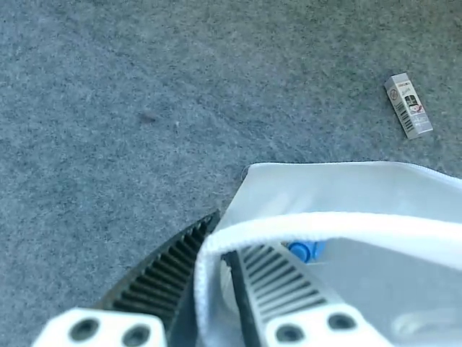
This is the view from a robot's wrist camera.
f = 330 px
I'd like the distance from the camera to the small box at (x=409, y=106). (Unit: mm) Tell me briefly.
The small box at (x=409, y=106) sits 287 millimeters from the camera.
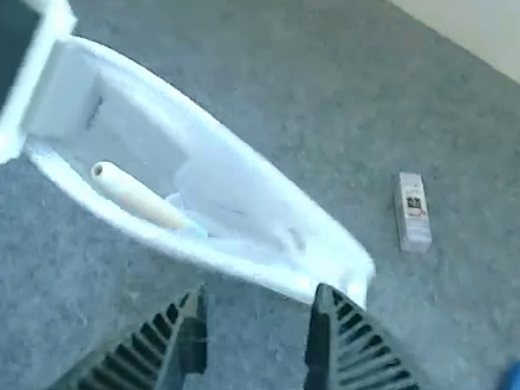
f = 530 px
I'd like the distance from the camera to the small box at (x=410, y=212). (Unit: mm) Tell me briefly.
The small box at (x=410, y=212) sits 359 millimeters from the camera.
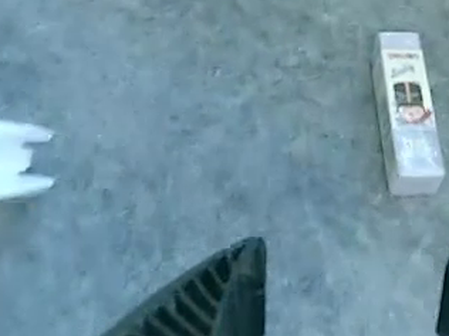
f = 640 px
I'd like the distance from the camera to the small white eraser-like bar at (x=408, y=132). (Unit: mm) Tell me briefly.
The small white eraser-like bar at (x=408, y=132) sits 222 millimeters from the camera.
